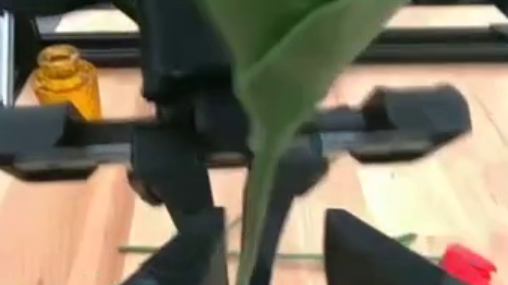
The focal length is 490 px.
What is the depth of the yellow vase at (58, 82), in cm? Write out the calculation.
True size ≈ 7.0 cm
Edges: (33, 82), (98, 82)
Size in pixels = 98 − 33 = 65 px
Distance = focal length × true size / size in pixels = 490 × 7.0 / 65 = 52.8 cm
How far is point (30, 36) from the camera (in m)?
0.655
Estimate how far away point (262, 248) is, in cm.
17.5
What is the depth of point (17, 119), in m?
0.175
